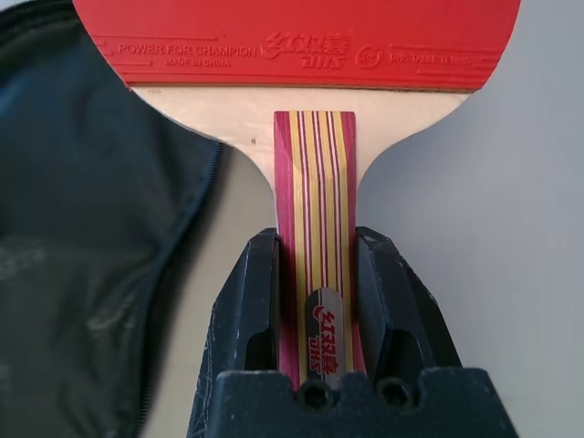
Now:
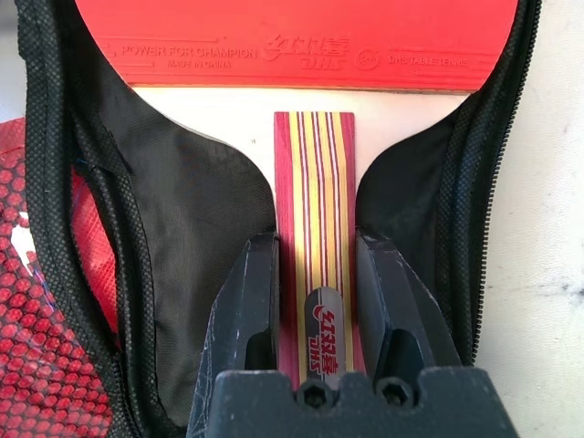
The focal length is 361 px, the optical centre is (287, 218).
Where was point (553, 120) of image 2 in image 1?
[210, 256]
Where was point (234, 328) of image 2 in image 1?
on the gripper
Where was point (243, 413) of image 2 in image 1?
on the gripper
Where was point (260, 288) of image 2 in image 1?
on the gripper
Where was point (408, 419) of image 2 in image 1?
on the gripper
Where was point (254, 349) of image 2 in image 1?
on the gripper
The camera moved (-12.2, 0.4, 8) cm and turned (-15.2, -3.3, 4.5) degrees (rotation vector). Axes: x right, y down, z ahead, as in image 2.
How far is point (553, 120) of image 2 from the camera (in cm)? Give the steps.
In image 1: (210, 256)
Lens distortion: small
With the camera's turn undone = (210, 256) rotated by (15.2, 3.3, -4.5) degrees = (231, 165)
Parallax in x = 231 - 553 = -322 px
Pixels from centre = 231 - 287 = -56 px
Depth = (focal length * move right - pixels from centre * move ahead) / parallax = (361 * (-12.2) - (-56) * 8) / (-322) = (-4404.2 - (-448)) / (-322) = -3956.2 / (-322) = 12.3 cm
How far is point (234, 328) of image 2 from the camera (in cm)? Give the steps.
In image 1: it moves with the camera, so can't triangulate
Depth by eye: about 7.5 cm
